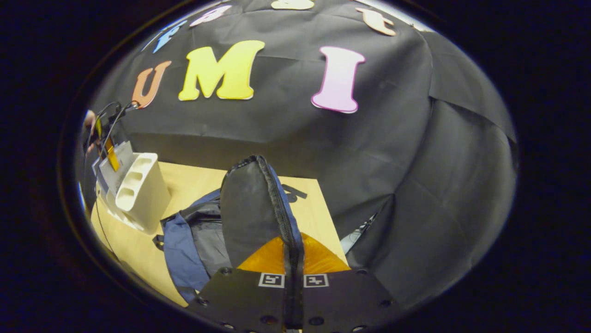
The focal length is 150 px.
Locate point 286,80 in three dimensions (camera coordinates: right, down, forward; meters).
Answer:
(-0.024, -0.386, 0.414)

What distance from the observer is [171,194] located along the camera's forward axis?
0.473 m

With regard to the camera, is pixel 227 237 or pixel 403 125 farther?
pixel 403 125

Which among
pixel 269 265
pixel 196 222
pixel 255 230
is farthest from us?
pixel 196 222

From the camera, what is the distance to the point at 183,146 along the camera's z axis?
0.590 m

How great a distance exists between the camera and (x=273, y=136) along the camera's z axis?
1.831ft

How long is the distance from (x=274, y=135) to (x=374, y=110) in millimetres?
398

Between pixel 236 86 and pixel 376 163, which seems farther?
pixel 376 163

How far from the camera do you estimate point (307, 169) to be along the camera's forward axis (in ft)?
2.208

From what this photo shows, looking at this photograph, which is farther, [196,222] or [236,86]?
[236,86]

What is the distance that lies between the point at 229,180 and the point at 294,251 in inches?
5.42

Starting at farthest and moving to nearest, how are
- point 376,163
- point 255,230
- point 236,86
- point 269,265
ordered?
point 376,163 → point 236,86 → point 255,230 → point 269,265

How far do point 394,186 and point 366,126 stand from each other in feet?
1.236

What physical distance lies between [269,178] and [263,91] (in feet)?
1.534

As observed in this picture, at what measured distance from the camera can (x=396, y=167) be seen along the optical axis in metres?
0.579

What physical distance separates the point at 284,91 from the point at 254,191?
45.8 cm

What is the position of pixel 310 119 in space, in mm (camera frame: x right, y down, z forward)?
(64, -249, 504)

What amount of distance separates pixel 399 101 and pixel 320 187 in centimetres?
57.0

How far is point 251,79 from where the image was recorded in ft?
1.360

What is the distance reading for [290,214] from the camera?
0.139 meters

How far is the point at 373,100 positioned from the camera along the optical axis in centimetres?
42.0

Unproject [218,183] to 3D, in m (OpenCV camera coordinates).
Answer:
(-0.321, 0.011, 0.603)

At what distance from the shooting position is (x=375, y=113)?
1.485 ft
